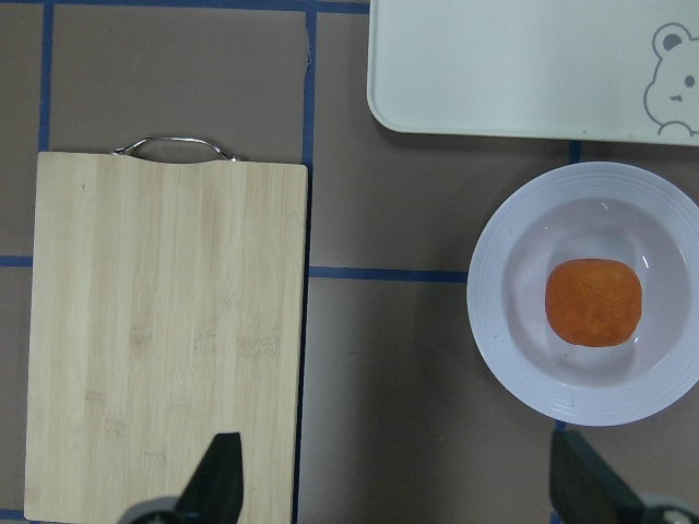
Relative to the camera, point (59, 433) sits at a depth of 45 centimeters.
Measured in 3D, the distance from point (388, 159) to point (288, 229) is 11 centimeters.
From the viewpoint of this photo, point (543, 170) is 46 centimeters away.
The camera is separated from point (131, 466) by 45 centimeters.
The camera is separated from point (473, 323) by 43 centimeters.
